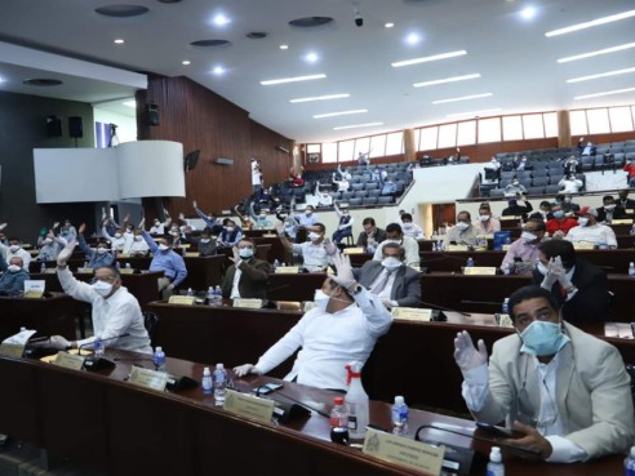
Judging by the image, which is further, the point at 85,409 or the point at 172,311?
the point at 172,311

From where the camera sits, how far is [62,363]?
122 inches

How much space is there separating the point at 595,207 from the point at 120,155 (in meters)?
11.4

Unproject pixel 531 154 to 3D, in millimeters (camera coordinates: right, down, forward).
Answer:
(6821, -2681, 17860)

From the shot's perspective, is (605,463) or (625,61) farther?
(625,61)

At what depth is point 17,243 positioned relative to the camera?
9472 millimetres

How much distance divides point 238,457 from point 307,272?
13.7ft

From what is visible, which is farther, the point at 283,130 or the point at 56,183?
the point at 283,130

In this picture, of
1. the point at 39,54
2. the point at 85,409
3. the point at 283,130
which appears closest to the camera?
the point at 85,409

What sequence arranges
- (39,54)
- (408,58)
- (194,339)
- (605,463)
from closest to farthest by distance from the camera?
(605,463)
(194,339)
(39,54)
(408,58)

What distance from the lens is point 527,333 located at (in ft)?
6.63

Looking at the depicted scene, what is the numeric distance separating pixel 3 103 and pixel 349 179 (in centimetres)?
1025

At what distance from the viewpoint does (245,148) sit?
754 inches

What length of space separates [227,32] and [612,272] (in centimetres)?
922

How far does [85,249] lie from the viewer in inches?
373

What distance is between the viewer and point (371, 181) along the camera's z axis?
18.1m

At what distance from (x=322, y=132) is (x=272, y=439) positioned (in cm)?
2243

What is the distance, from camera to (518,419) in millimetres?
2141

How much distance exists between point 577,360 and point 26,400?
9.64 ft

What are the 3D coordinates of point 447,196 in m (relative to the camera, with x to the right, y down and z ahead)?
(3.66, -1.17, 15.78)

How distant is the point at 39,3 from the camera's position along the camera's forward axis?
387 inches

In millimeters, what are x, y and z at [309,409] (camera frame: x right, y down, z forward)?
(-34, 688, 2231)

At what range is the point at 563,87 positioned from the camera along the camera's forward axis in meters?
18.0
